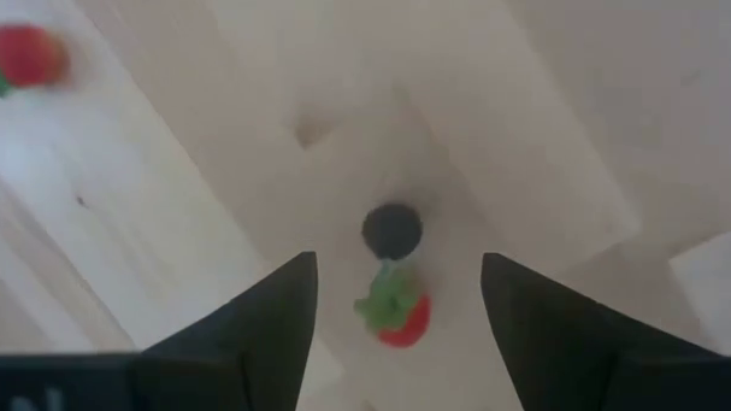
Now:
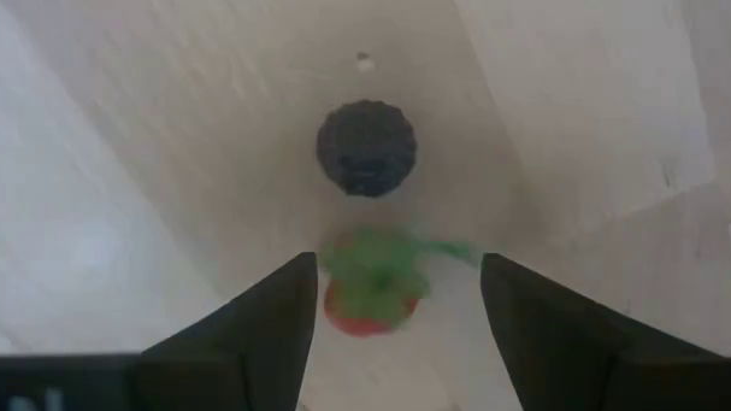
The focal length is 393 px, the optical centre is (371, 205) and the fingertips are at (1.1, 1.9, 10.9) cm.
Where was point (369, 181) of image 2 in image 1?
[396, 249]
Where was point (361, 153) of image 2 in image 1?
[391, 233]
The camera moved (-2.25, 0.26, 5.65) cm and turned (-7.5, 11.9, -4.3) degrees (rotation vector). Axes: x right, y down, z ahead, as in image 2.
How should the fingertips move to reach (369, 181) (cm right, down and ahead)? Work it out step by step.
In image 1: (396, 249)
Lens distortion: small
Corrected for the turn = (396, 249) rotated by (7.5, -11.9, 4.3) degrees = (313, 196)
Disparity in x = 313 - 369 = -56 px
Pixels from centre = 313 - 371 = -58 px
Depth = (focal length * move right - pixels from centre * move ahead) / disparity = (393 * (-2.25) - (-58) * 5.65) / (-56) = (-884.25 - (-327.7)) / (-56) = -556.55 / (-56) = 9.9 cm
Right of the camera = (x - centre x) * depth / focal length = (369 - 371) * 9.9 / 393 = -0.1 cm
Down from the camera = (y - centre y) * depth / focal length = (181 - 205) * 9.9 / 393 = -0.6 cm
From the fingertips = (right, down, depth) - fingertips = (-0.1, -0.6, 9.9) - (1.1, 1.9, 10.9) = (-1.2, -2.5, -1.0) cm
Between the fingers? no
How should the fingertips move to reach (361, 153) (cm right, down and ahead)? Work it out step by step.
In image 1: (391, 233)
Lens distortion: small
Corrected for the turn = (391, 233) rotated by (7.5, -11.9, 4.3) degrees = (309, 180)
Disparity in x = 309 - 361 = -52 px
Pixels from centre = 309 - 371 = -62 px
Depth = (focal length * move right - pixels from centre * move ahead) / disparity = (393 * (-2.25) - (-62) * 5.65) / (-52) = (-884.25 - (-350.3)) / (-52) = -533.95 / (-52) = 10.3 cm
Right of the camera = (x - centre x) * depth / focal length = (361 - 371) * 10.3 / 393 = -0.3 cm
Down from the camera = (y - centre y) * depth / focal length = (153 - 205) * 10.3 / 393 = -1.4 cm
From the fingertips = (right, down, depth) - fingertips = (-0.3, -1.4, 10.3) - (1.1, 1.9, 10.9) = (-1.4, -3.3, -0.6) cm
Between the fingers? no
